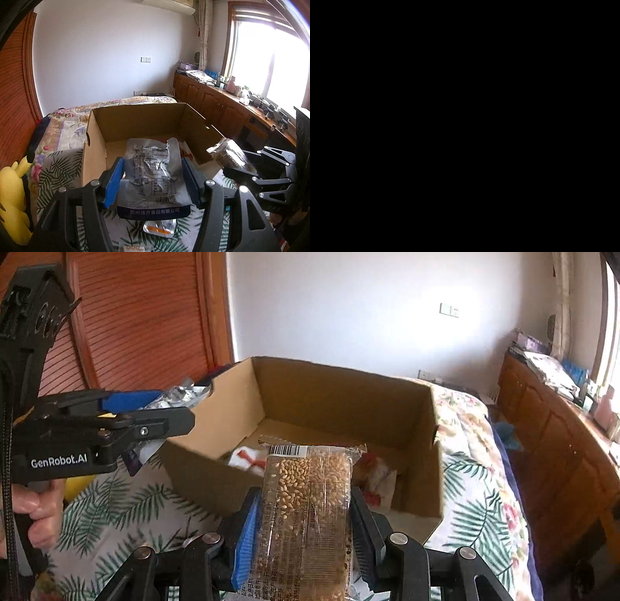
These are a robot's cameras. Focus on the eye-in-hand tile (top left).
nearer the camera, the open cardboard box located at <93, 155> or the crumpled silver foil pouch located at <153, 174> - the crumpled silver foil pouch
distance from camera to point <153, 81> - 2047 mm
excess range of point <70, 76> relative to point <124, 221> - 1208 mm
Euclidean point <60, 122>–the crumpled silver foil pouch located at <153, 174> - 1072 mm
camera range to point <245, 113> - 1003 mm
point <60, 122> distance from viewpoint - 796 mm
